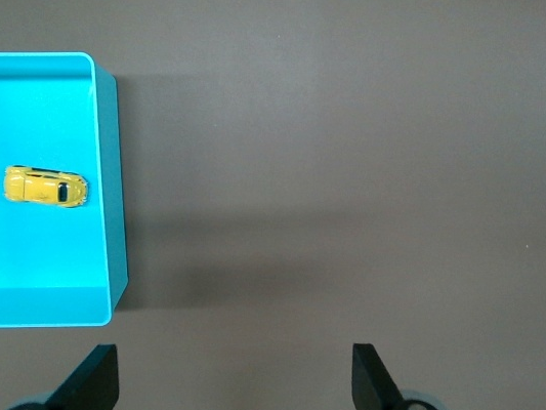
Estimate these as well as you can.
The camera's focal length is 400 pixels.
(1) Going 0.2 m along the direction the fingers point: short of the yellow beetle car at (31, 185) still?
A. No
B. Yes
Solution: B.
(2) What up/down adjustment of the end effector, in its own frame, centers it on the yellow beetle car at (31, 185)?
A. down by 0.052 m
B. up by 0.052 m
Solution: B.
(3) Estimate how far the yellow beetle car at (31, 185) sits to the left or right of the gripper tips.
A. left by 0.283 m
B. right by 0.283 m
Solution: A.
